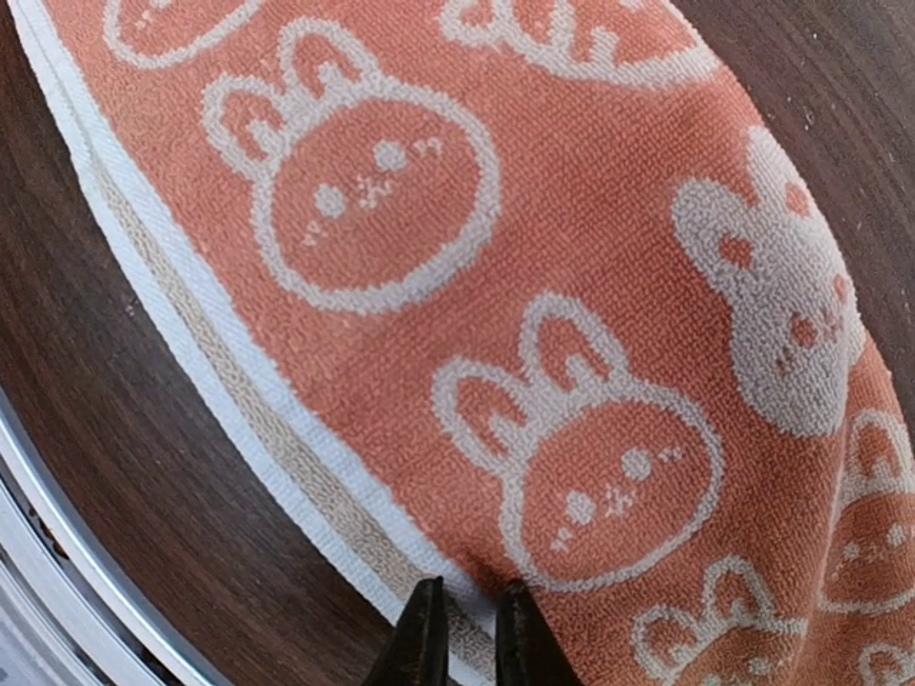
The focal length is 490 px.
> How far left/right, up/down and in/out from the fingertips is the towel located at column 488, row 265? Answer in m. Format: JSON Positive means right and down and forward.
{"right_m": 0.003, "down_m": -0.064, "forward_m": 0.024}
